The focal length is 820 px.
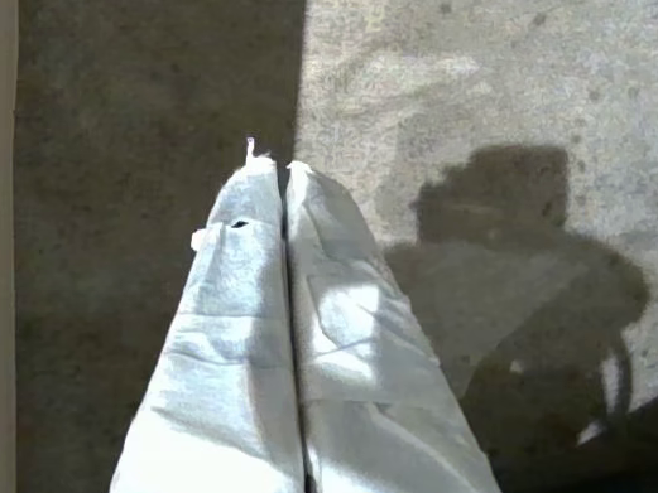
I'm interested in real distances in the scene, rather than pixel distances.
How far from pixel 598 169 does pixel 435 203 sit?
0.316ft

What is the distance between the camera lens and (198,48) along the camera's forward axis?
471mm

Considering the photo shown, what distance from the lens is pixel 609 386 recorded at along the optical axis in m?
0.550

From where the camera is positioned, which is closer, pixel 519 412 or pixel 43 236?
pixel 43 236

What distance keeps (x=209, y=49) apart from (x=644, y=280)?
298 mm

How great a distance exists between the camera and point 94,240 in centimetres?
49.3

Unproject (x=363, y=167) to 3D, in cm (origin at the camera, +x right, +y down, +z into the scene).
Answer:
(1.8, -4.7, 49.8)

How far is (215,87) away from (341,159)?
0.283 ft

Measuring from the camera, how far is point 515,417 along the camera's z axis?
0.550 m

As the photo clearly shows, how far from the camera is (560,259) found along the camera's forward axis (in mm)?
525

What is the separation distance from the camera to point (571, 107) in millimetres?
502

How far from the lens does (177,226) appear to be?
49.7cm

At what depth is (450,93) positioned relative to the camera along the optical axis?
0.493m

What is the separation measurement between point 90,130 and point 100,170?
25 mm

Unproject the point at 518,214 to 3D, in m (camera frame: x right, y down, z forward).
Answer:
(0.111, -0.019, 0.516)

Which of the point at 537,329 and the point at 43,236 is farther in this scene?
the point at 537,329

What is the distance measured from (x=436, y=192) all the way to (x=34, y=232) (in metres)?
0.246

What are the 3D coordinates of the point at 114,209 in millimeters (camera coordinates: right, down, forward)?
(-132, -22, 489)

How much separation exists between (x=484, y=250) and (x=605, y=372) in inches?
4.45

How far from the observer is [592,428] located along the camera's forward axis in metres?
0.556
